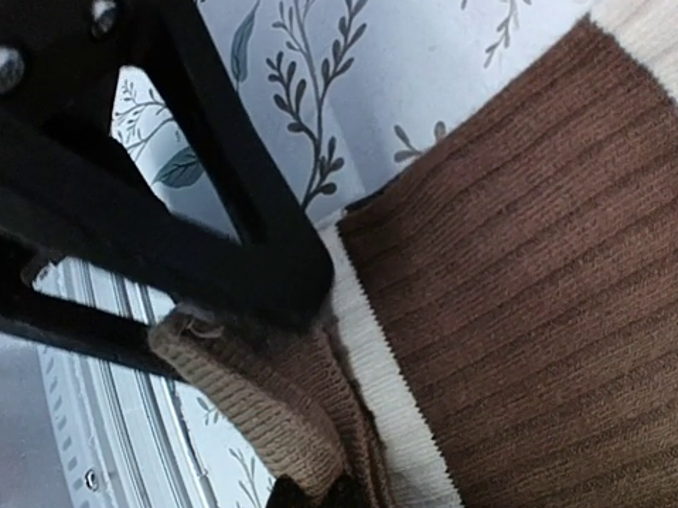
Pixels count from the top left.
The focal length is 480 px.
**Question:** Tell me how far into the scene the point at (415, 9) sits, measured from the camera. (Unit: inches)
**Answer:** 3.9 in

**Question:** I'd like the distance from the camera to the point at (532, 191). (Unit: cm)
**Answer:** 7.7 cm

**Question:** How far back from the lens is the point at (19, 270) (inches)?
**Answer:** 3.9 in

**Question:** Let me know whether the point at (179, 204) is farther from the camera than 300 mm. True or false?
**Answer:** False

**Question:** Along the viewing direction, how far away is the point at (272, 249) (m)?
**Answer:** 0.079 m

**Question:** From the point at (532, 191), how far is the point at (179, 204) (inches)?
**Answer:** 4.5 in

